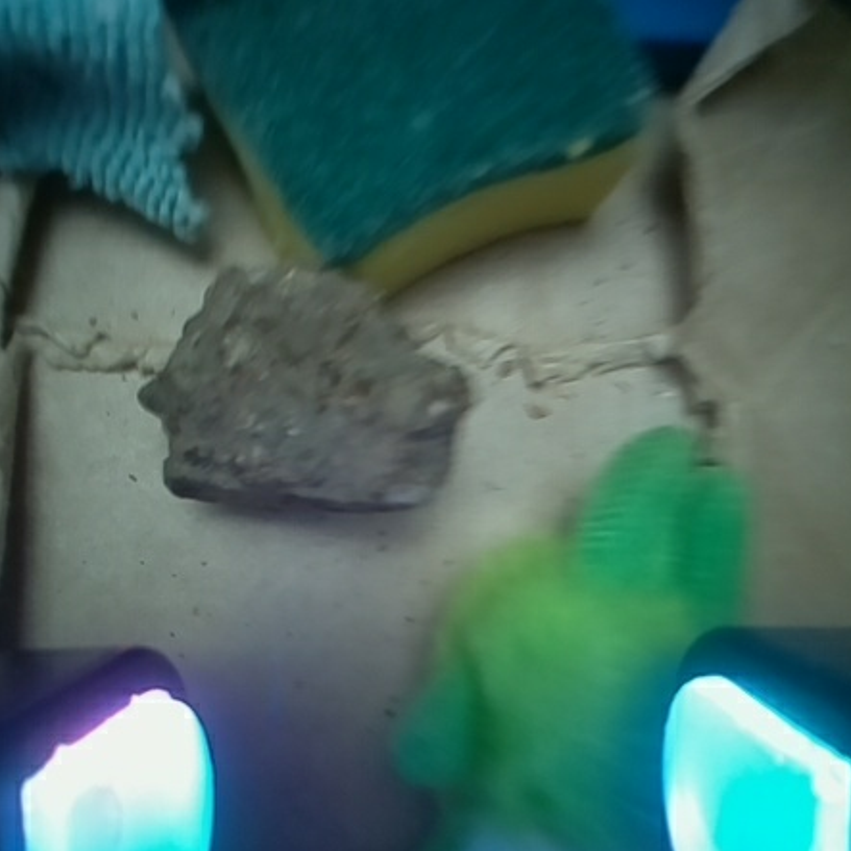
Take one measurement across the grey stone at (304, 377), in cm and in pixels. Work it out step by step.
Real size: about 2.9 cm
Endpoints: (299, 500), (309, 271)
Size in the image = sqrt((309 - 299)^2 + (500 - 271)^2) = 229 px
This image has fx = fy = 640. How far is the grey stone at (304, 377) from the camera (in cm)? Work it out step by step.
Depth = focal length * real size / size in the image = 640 * 2.9 / 229 = 8.1 cm
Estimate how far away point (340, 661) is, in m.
0.093
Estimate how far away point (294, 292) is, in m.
0.080
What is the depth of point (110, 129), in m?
0.083
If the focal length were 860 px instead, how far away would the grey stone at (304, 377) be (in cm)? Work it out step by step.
Depth = focal length * real size / size in the image = 860 * 2.9 / 229 = 10.9 cm
